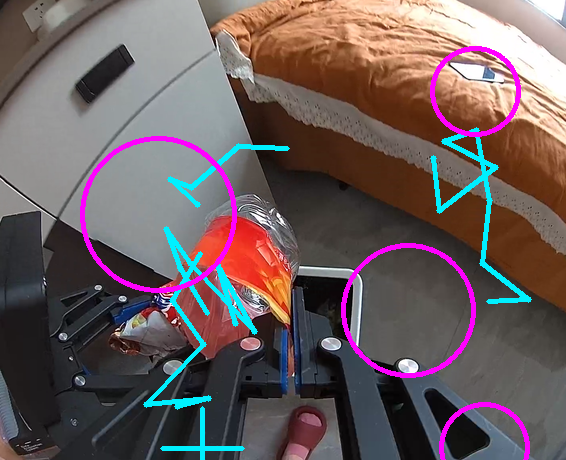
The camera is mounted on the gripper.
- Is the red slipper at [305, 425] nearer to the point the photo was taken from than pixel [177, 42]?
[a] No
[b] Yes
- a
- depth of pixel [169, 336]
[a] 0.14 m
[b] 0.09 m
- a
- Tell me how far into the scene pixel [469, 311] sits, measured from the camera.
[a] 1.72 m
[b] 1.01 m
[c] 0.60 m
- c
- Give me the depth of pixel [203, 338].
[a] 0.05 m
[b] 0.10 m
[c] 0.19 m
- b
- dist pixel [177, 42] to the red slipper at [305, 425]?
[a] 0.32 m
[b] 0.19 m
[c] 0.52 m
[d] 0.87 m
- d
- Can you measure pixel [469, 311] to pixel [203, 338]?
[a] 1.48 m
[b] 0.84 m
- b
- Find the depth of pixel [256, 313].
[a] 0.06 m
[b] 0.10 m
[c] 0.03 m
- b
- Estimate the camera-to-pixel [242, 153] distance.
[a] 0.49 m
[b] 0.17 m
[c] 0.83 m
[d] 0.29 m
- a
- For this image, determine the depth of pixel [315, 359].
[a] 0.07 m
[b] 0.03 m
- a
